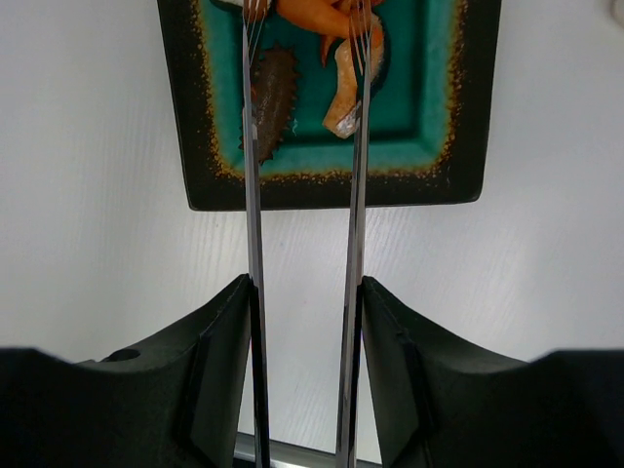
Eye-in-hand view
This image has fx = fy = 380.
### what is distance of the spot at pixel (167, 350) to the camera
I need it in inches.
3

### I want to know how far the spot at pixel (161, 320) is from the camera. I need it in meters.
0.33

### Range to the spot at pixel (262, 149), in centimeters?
25

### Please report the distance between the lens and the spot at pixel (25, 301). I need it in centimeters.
33

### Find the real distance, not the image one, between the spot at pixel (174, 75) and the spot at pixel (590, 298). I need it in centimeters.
36

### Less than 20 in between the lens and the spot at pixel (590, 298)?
Yes

